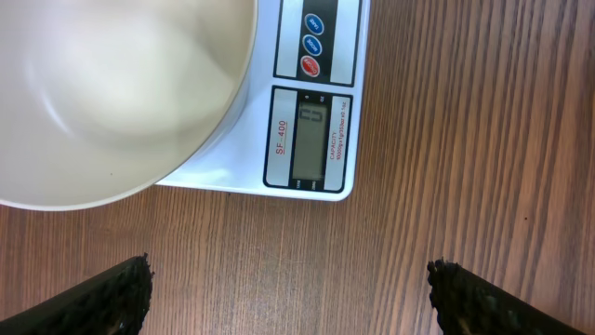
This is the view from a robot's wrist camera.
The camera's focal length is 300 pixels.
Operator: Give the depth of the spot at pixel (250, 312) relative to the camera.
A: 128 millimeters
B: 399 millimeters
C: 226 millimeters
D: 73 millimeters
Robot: C
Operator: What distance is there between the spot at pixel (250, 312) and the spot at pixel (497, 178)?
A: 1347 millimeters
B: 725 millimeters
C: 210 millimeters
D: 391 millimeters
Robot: C
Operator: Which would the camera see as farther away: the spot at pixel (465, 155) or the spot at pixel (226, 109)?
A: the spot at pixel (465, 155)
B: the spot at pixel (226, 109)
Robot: A
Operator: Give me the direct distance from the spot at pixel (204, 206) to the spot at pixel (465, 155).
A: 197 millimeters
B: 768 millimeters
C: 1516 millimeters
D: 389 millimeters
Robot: A
